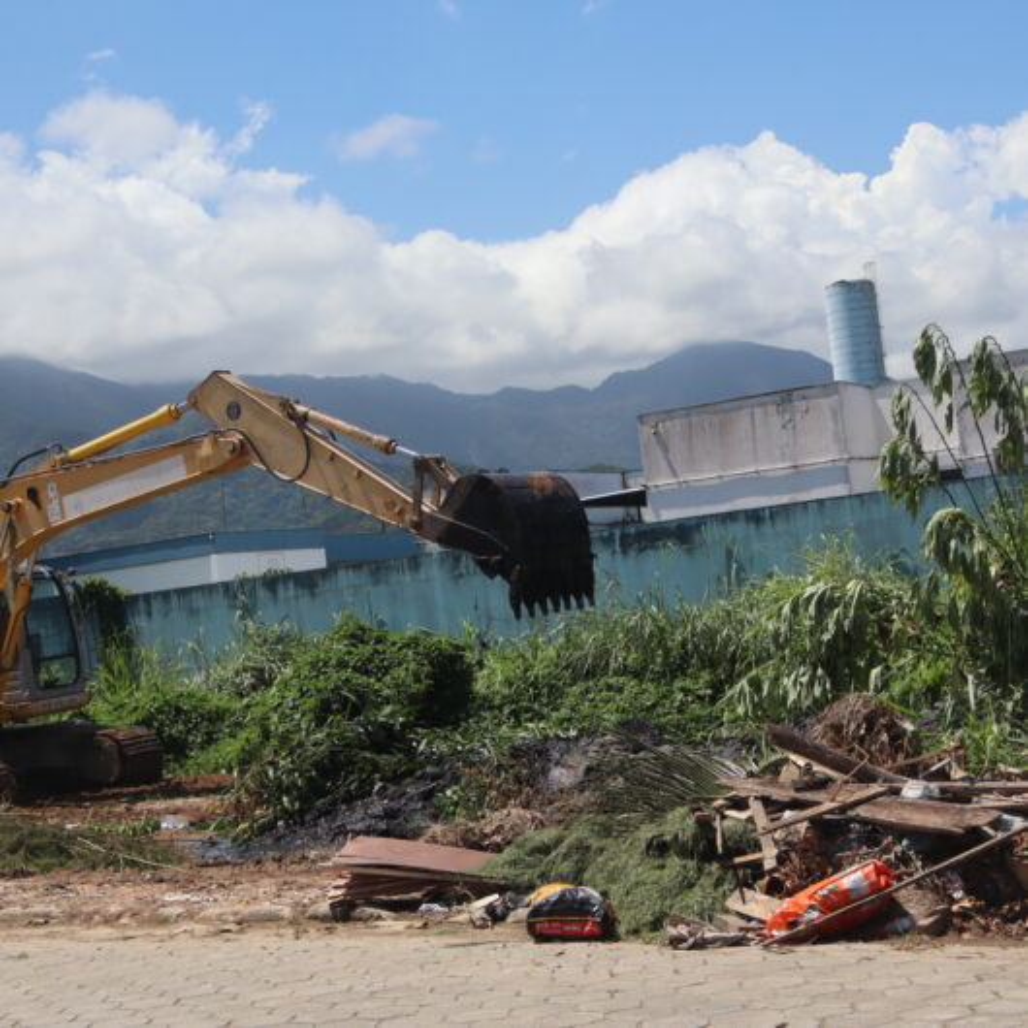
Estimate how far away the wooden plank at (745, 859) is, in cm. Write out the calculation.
Edge pixels: (727, 863), (764, 855)
True size ≈ 21.1 cm
Size in the image = √((764 − 727)² + (863 − 855)²) = 38 px
Focal length ≈ 1420 px
Depth = focal length × true size ÷ size in the image = 1420 × 21.1 ÷ 38 = 788.5 cm
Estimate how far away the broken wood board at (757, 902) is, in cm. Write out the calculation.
Edge pixels: (728, 896), (774, 912)
True size ≈ 26.4 cm
Size in the image = √((774 − 728)² + (912 − 896)²) = 49 px
Depth = focal length × true size ÷ size in the image = 1420 × 26.4 ÷ 49 = 765.1 cm
